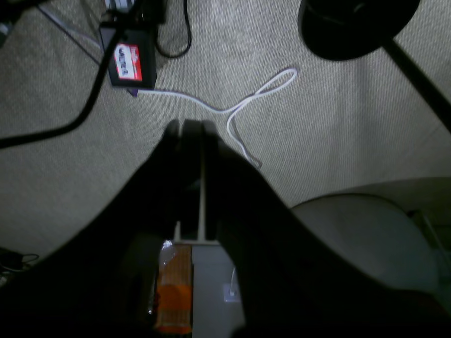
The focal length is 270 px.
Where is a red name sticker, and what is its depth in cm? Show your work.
Location: (125, 54)
Endpoints: (125, 44), (130, 79)
Size in pixels = sqrt((130 - 125)^2 + (79 - 44)^2) = 35 px
Real size: about 7.2 cm
Depth = focal length * real size / size in pixels = 270 * 7.2 / 35 = 55.5 cm
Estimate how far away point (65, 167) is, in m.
0.938
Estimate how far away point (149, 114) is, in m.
0.766
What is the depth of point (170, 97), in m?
0.725
